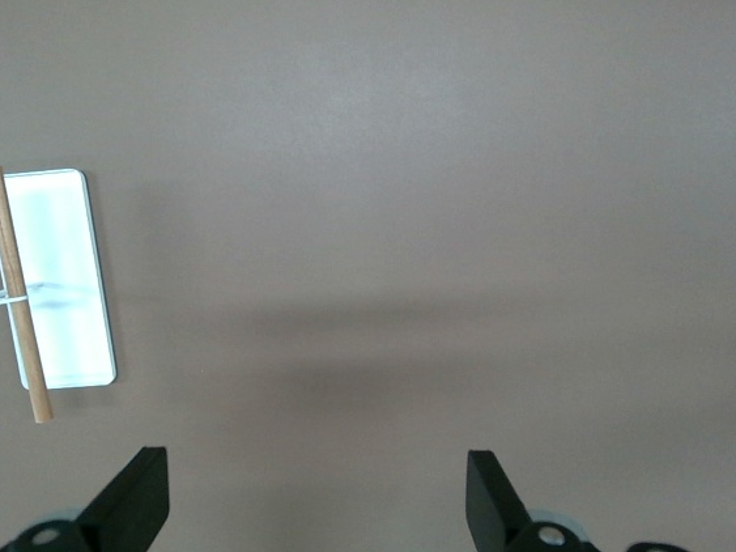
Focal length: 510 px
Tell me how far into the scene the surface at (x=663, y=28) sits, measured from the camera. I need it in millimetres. Roughly 509 millimetres.
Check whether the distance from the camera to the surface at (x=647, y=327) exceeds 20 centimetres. Yes.
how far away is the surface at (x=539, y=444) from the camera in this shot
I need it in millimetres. Roughly 594 millimetres.
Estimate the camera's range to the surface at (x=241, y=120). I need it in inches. Roughly 20.5 inches.
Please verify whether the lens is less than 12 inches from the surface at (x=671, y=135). No.
